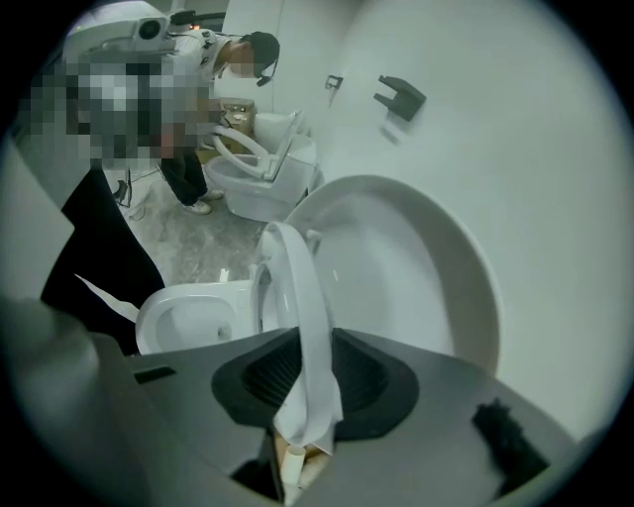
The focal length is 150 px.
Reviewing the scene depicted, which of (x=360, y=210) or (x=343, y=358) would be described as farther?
(x=360, y=210)

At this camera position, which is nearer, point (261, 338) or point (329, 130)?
point (261, 338)

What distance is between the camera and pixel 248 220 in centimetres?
108.1

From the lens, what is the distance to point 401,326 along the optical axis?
11.7 centimetres

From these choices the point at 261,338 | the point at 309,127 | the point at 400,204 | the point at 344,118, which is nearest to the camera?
the point at 261,338

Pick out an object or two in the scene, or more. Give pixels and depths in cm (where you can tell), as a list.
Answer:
- seat (298, 297)
- lid (416, 267): 10.8 cm
- bowl (188, 318): 47.6 cm

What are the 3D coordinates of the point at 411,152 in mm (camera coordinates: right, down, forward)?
(262, -282, 336)

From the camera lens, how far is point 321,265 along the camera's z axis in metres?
0.230

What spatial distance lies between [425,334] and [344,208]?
0.158 metres

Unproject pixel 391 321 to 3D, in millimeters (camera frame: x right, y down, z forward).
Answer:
(67, 64, 122)

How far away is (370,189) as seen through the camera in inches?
5.06

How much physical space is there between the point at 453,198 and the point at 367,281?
0.939 feet

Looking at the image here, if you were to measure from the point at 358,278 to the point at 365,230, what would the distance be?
0.056m

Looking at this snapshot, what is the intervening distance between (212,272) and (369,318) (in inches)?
38.69

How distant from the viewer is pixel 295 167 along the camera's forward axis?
74.4 cm

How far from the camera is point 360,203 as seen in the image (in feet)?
0.498

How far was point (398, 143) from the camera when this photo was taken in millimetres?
375

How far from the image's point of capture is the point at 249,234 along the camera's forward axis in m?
1.031
